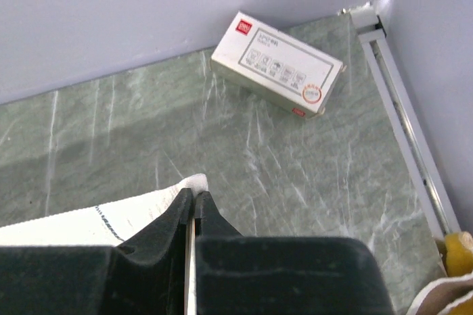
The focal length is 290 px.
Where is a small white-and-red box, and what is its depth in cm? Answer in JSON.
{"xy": [277, 64], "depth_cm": 27.1}
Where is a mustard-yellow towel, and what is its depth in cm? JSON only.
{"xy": [457, 255], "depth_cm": 25.7}
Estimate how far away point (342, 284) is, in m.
0.031
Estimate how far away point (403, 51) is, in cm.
32.1
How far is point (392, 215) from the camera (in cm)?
28.1
